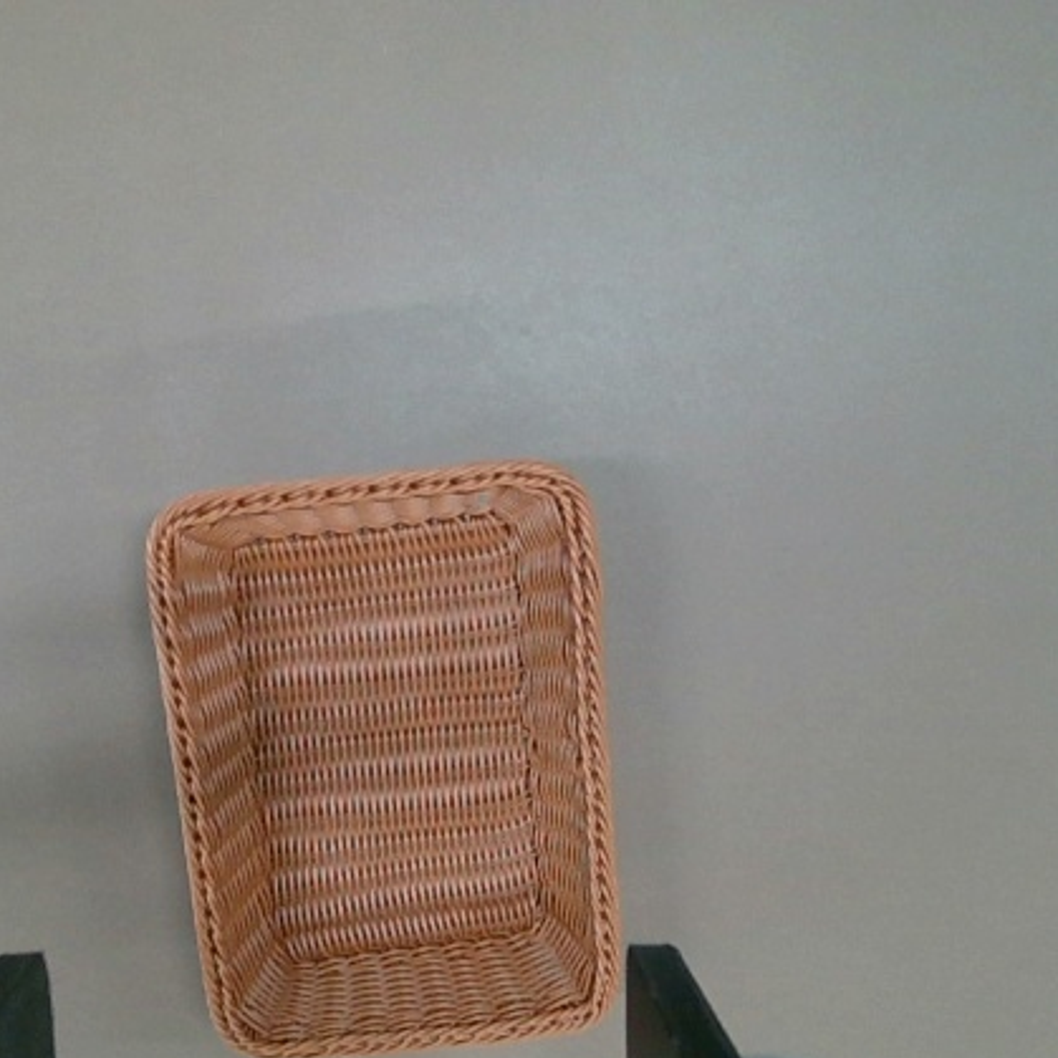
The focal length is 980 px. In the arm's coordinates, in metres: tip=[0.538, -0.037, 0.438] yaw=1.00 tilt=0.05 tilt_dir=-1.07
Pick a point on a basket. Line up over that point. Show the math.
Basket: pixel (380, 645)
Spot straight below the gripper: (396, 595)
Gap right in the picture ≈ -0.010 m
Gap up in the picture ≈ -0.030 m
Picture right, in the arm's axes = (cos(yaw), sin(yaw)) = (cos(1.00), sin(1.00)) = (0.540, 0.841)
Picture up, in the arm's axes = (-sin(yaw), cos(yaw)) = (-0.841, 0.540)
Move = gap right · picture right + gap up · picture up = -0.010 · (0.540, 0.841) + (-0.030) · (-0.841, 0.540) = (0.020, -0.025) m
Target = tip + move = (0.538, -0.037) + (0.020, -0.025) = (0.558, -0.062) m
Distance to move = √(0.020² + (-0.025)²) = 0.032 m
Lined up before the move (within 0.02 m)? 0.032 ≥ 0.02, so no
